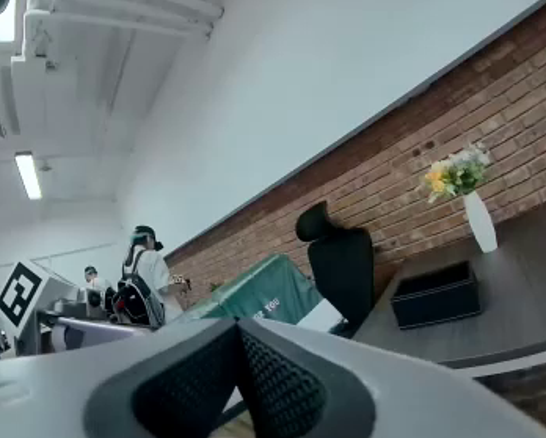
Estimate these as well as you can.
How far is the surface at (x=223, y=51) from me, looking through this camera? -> 1.5 m.
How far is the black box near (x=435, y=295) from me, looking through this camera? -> 0.5 m.
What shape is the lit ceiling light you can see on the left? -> A long, thin rectangle
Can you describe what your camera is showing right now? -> A tilted view of a large room with a brick and white wall, a black chair, a table holding a vase of flowers and a black box, and people in caps in the background.
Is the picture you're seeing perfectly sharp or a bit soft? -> A bit soft and blurry
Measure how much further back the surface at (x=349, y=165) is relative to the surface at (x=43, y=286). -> 1.1 m.
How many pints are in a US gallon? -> There are eight pints in a US gallon.
